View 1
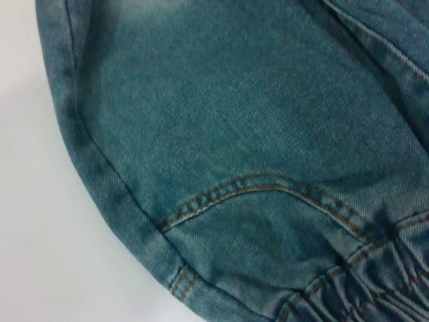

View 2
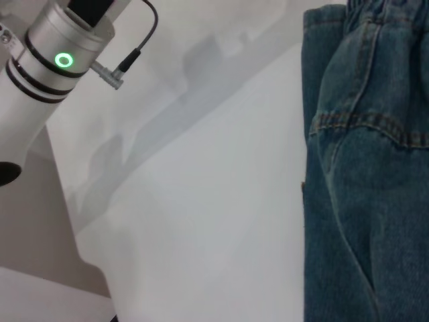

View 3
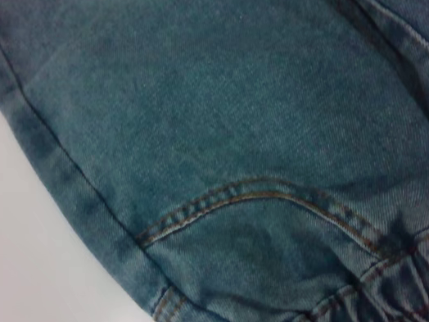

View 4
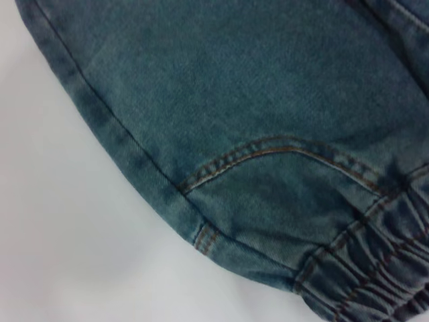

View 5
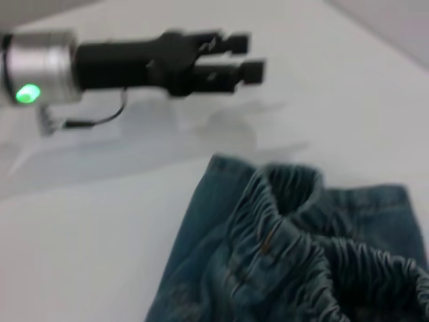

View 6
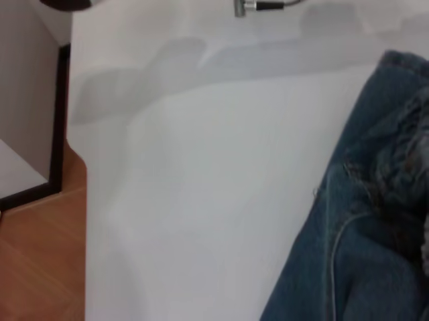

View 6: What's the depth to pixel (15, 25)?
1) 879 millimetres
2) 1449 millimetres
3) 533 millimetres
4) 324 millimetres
2
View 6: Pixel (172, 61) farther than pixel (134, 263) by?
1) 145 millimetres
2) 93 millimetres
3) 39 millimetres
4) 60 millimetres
1
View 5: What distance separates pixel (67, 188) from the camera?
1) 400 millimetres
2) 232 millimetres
1
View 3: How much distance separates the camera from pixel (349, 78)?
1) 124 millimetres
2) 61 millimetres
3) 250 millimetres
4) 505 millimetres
3
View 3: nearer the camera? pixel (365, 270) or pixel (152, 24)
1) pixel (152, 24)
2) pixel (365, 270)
2
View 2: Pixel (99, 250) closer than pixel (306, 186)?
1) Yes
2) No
2
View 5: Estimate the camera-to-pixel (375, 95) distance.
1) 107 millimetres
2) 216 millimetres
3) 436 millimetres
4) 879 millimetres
3
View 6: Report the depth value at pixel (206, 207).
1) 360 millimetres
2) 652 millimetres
1
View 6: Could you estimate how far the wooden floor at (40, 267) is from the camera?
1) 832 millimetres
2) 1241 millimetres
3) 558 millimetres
2
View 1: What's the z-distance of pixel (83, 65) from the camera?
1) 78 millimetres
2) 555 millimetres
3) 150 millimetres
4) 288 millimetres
4
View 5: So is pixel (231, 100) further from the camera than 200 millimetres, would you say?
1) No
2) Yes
2
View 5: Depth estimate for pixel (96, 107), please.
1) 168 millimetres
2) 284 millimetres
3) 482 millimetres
3
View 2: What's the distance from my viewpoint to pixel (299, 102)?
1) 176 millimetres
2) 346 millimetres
2
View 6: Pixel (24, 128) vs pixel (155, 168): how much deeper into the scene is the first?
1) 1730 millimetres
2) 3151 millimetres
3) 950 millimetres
3
